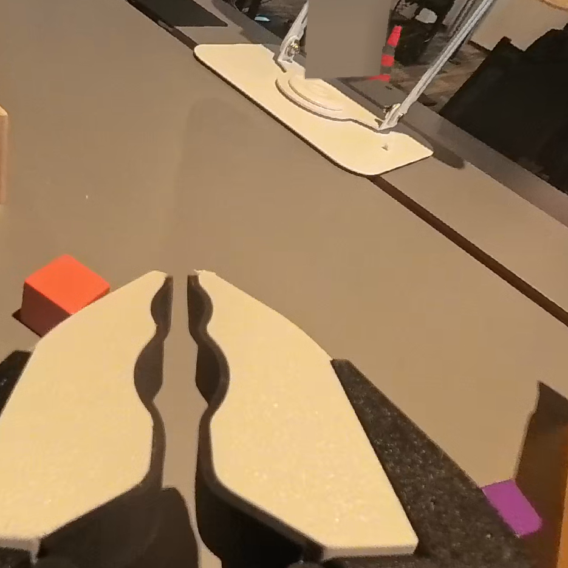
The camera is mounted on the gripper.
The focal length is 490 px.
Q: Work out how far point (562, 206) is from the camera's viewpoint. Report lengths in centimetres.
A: 204.6
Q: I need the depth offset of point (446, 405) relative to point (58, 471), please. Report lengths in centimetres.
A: 21.1
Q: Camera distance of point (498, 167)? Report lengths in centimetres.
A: 209.5
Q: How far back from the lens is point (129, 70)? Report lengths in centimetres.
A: 40.4
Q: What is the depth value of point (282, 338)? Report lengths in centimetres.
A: 10.0
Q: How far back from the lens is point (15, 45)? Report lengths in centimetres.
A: 35.6
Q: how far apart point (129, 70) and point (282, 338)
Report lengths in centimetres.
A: 38.2
